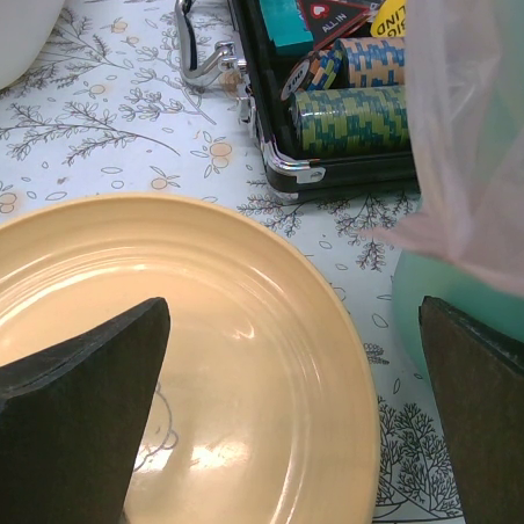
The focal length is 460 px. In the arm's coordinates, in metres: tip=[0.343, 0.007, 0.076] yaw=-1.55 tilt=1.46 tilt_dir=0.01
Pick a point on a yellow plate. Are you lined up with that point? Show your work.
Yellow plate: at (262, 434)
Where the gripper would land if lowered straight down: (282, 367)
Gap right in the image ≈ -0.007 m
Gap up in the image ≈ -0.027 m
Image right, in the arm's axes = (cos(yaw), sin(yaw)) = (cos(-1.55), sin(-1.55)) = (0.021, -1.000)
Image up, in the arm's axes = (-sin(yaw), cos(yaw)) = (1.000, 0.021)
Move = gap right × image right + gap up × image up = -0.007 × (0.021, -1.000) + (-0.027) × (1.000, 0.021) = (-0.027, 0.006) m
Goal = tip + move = (0.343, 0.007) + (-0.027, 0.006) = (0.316, 0.013) m
Length of the move = √((-0.027)² + 0.006²) = 0.028 m
Lined up (within 0.02 m)? 0.028 ≥ 0.02, so no
